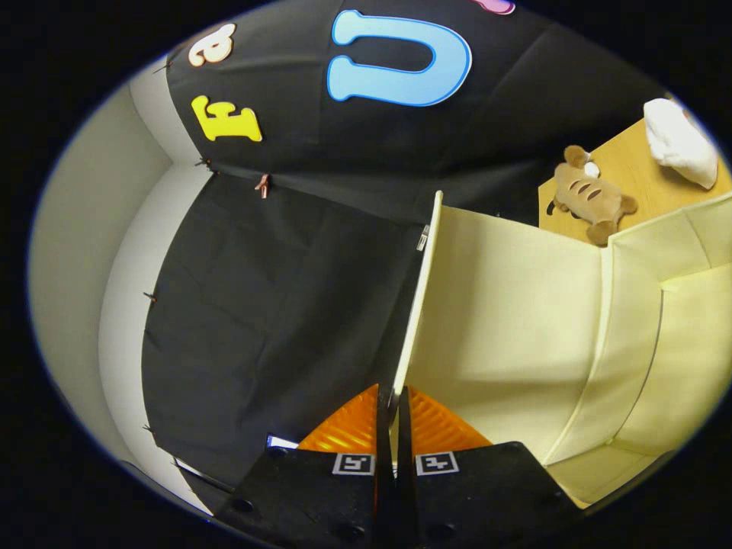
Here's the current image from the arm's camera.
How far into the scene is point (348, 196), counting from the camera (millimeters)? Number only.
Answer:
883
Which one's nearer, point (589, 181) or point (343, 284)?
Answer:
point (589, 181)
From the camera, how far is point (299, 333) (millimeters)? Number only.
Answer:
830
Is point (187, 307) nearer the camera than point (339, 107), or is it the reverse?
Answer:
point (339, 107)
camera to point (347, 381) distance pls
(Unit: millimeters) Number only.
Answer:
782
